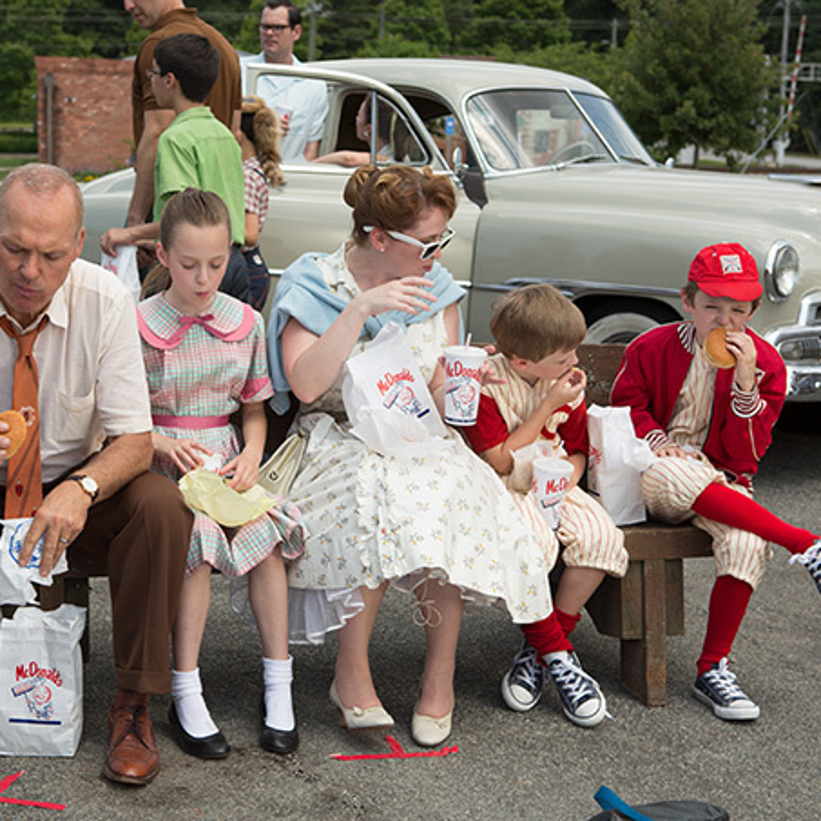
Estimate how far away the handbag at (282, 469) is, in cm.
377.9
